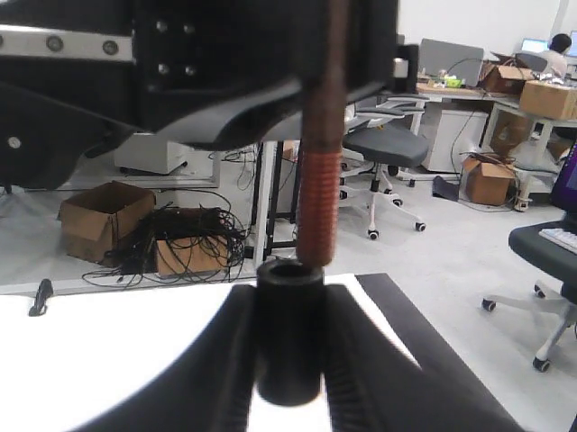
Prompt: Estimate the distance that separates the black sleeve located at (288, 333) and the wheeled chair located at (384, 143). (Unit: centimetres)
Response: 263.8 cm

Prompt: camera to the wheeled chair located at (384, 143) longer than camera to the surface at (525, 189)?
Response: No

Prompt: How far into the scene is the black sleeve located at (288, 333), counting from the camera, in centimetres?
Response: 10.4 cm

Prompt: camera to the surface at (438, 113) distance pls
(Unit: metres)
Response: 3.556 m

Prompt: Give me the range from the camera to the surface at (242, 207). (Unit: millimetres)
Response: 2782 mm

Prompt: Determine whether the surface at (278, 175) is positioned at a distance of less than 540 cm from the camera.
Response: Yes

